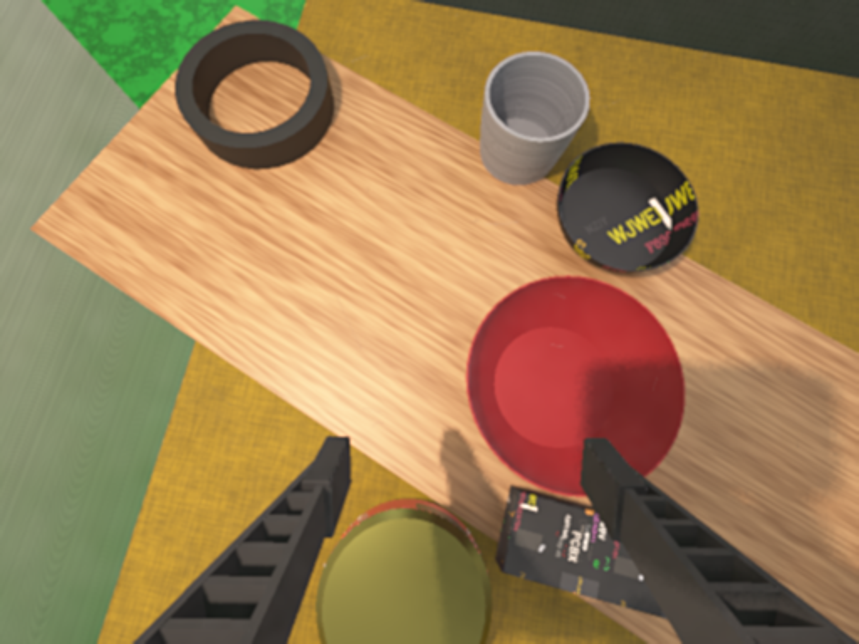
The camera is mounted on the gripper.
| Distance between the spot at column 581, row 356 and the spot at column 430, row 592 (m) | 0.154 m |
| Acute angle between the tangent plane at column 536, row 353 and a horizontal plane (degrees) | 0 degrees |
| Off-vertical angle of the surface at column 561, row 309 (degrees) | 35 degrees |
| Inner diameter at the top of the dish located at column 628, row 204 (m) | 0.086 m |
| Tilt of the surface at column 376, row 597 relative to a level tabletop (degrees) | 0 degrees |
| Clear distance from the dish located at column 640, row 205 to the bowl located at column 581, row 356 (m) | 0.023 m |
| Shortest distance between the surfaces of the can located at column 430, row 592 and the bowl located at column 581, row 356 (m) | 0.039 m |
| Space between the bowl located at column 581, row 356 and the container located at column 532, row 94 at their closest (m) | 0.075 m |
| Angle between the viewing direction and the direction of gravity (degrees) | 13 degrees |
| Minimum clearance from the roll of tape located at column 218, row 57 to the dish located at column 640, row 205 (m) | 0.160 m |
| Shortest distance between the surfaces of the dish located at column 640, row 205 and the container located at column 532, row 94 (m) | 0.008 m |
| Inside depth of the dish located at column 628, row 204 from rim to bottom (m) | 0.018 m |
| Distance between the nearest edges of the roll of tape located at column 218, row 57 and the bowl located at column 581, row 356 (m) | 0.167 m |
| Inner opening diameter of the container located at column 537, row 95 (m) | 0.056 m |
